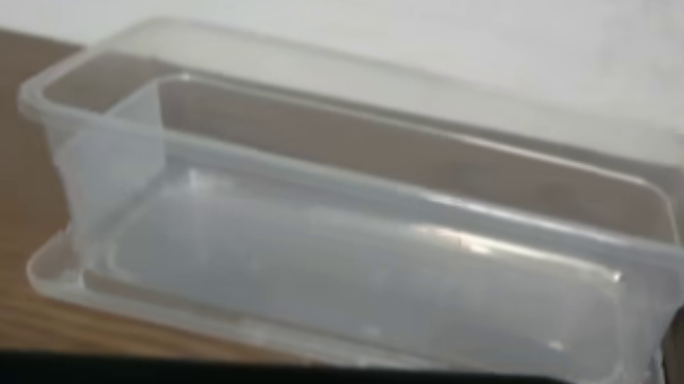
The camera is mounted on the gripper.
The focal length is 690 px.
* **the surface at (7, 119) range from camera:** 53.6 cm.
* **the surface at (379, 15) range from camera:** 58.4 cm.
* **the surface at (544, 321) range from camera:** 31.0 cm.
